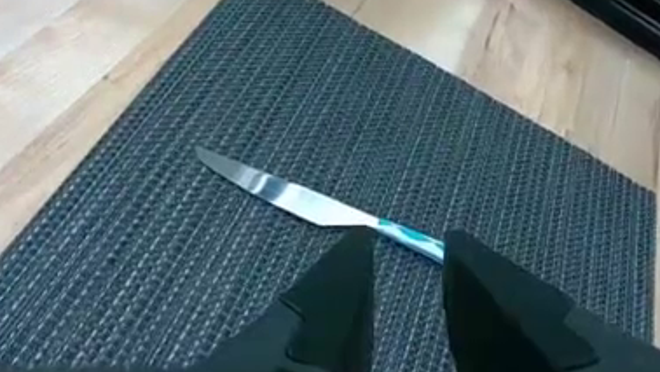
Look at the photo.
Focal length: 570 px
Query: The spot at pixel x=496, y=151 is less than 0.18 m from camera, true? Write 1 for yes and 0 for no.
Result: 0
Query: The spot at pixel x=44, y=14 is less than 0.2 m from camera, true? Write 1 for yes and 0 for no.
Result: 0
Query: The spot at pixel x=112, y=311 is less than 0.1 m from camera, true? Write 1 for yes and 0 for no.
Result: 0
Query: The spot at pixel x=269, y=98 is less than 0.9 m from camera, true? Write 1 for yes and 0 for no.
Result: 1
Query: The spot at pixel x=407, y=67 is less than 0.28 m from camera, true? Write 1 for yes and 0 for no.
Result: 0
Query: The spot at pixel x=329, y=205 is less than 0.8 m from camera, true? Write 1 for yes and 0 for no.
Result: 1
